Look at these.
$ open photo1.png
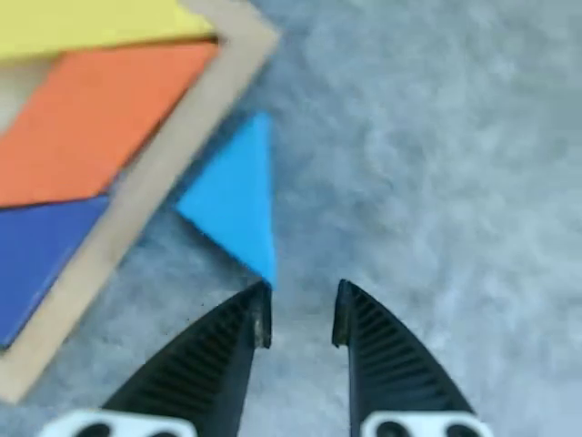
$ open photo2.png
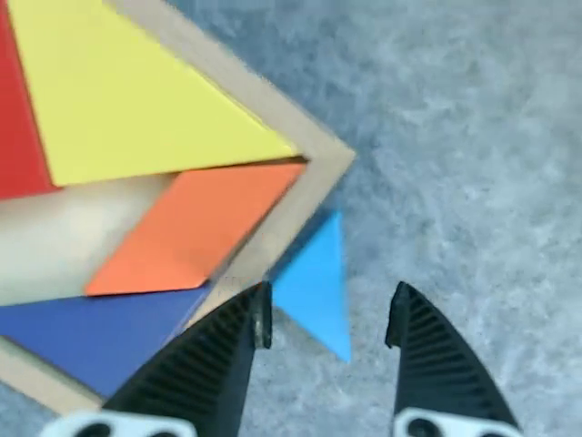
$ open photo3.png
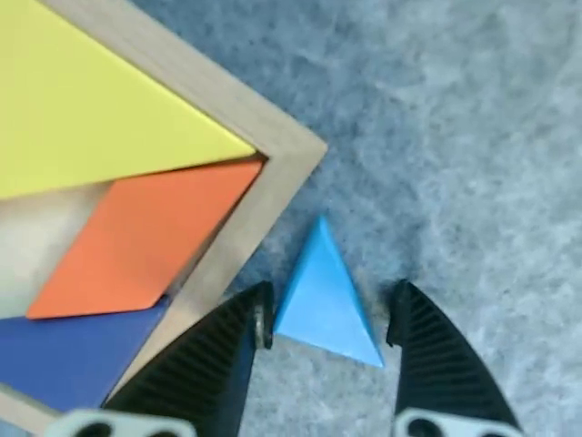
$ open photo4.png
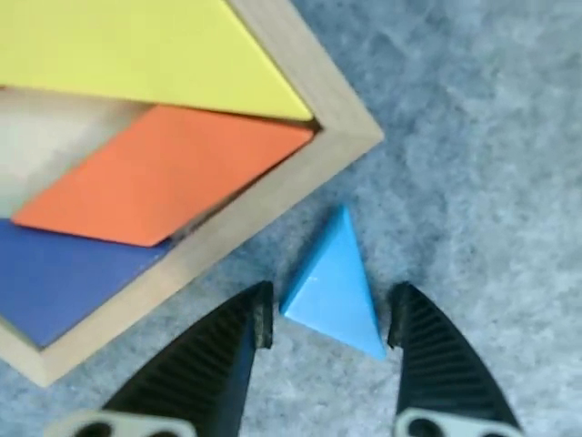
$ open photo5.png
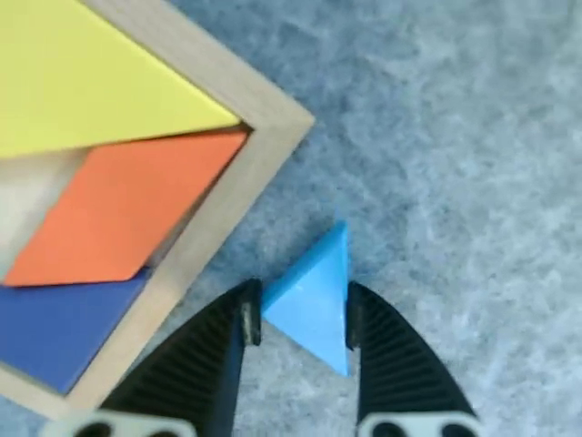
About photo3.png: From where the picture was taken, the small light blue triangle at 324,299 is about 10.7 cm away.
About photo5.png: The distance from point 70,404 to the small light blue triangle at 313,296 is 8.3 cm.
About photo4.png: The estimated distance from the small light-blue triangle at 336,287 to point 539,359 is 7.1 cm.
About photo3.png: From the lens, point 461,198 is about 10.8 cm away.
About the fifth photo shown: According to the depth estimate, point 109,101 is 8.9 cm from the camera.
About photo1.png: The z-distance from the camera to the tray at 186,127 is 10.5 cm.
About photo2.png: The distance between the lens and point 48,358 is 12.5 cm.
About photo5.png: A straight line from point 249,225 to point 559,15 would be 8.8 cm long.
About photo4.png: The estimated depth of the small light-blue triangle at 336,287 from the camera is 10.9 cm.
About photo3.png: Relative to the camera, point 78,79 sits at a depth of 8.8 cm.
